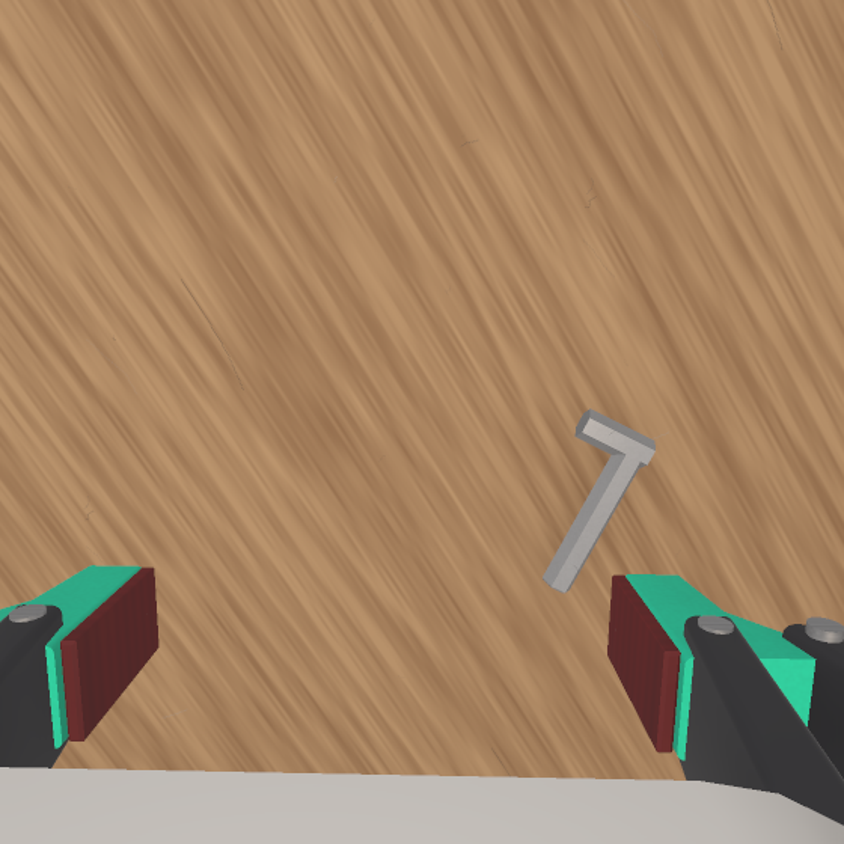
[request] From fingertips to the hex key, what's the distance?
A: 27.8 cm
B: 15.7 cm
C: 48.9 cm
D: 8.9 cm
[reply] D
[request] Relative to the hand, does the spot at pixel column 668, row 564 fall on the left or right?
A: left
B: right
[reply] B
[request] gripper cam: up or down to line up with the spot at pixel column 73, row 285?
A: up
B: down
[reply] A
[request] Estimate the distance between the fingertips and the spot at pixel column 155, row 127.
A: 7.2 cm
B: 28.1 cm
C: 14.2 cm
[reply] C
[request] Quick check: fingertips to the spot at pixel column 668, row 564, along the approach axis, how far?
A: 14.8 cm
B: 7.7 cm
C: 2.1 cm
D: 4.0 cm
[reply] B
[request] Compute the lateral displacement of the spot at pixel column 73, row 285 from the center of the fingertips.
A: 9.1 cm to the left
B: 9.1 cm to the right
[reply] A
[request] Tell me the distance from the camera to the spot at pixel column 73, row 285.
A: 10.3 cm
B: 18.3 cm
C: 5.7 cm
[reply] B
